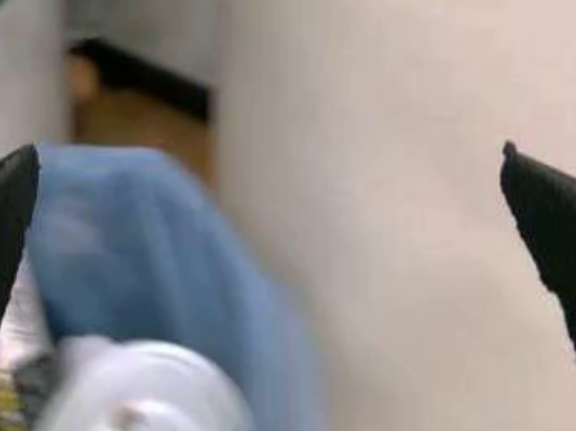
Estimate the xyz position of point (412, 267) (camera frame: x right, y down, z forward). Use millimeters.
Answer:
(71, 22, 332)

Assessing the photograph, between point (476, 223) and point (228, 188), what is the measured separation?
19.6cm

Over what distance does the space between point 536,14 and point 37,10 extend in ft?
2.332

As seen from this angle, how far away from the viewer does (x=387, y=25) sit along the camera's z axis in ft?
0.919

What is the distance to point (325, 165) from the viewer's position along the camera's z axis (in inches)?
13.16

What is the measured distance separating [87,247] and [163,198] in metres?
0.059

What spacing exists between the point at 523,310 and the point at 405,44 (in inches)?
5.40

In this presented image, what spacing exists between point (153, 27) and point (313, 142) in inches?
33.86

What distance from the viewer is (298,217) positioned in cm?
36.4

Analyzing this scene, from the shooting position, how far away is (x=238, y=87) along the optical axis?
0.386 m

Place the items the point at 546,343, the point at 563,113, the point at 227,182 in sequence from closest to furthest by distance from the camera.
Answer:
the point at 563,113, the point at 546,343, the point at 227,182

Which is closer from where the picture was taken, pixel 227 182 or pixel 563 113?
pixel 563 113

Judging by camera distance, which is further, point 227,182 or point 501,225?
point 227,182

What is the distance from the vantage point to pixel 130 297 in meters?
0.330

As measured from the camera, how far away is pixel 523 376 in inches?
13.97

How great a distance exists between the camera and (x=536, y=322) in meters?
0.334

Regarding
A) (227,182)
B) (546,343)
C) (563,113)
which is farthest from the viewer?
(227,182)

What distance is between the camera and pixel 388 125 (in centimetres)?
30.2

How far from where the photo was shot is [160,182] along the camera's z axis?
29.7 centimetres

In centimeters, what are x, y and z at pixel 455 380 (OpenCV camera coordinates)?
(10.2, 7.6, 36.1)

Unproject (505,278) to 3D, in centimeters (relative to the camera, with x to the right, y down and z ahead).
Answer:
(11.8, 2.5, 32.1)

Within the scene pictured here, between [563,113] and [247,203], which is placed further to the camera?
[247,203]

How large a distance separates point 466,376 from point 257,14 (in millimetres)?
215
